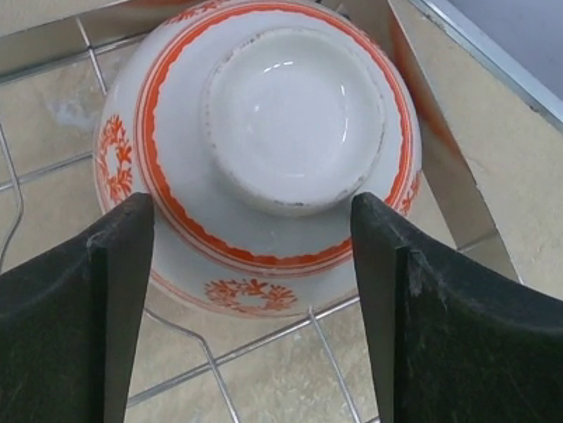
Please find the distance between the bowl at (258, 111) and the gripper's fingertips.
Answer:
About 0.027 m.
